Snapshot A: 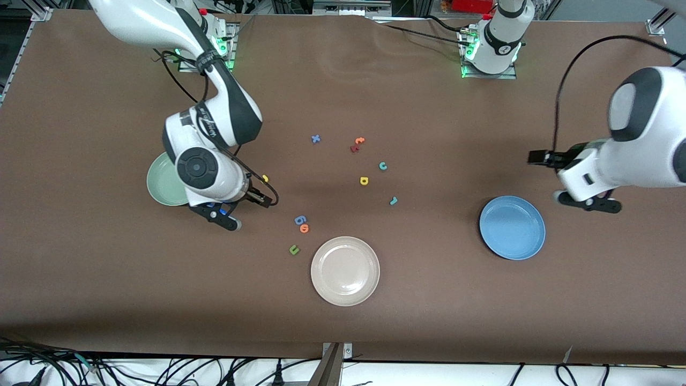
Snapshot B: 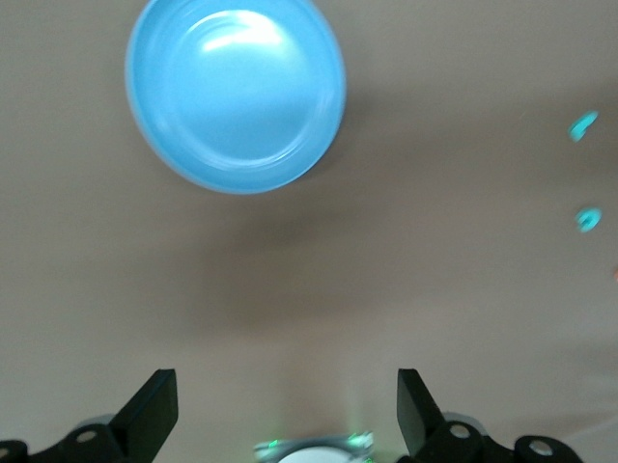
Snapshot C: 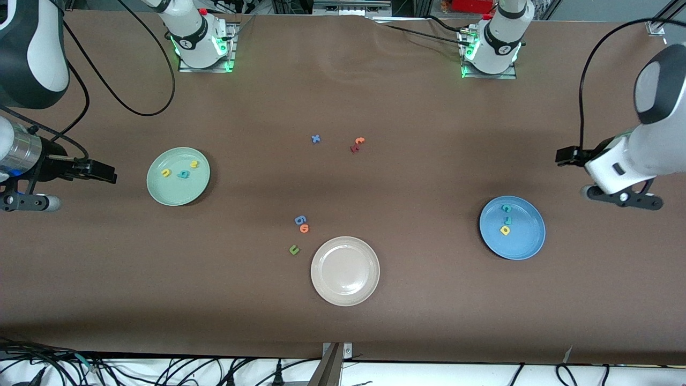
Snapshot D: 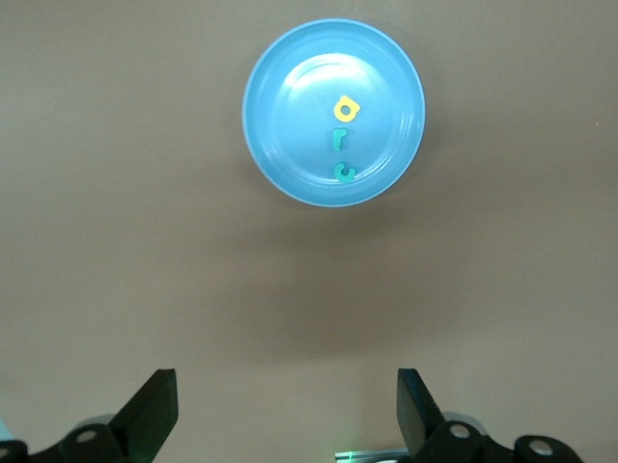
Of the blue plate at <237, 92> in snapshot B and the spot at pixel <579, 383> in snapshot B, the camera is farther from the spot at pixel <579, 383> in snapshot B.
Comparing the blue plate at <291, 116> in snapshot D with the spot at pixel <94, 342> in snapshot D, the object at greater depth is the spot at pixel <94, 342> in snapshot D.
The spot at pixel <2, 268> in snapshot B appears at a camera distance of 17.4in.
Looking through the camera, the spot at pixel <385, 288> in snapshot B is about 19.2in away.
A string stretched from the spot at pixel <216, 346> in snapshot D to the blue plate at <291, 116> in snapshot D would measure 14.0in.
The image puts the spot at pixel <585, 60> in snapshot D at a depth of 15.4in.
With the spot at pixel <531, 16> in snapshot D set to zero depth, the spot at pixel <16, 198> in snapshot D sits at 4.5in.
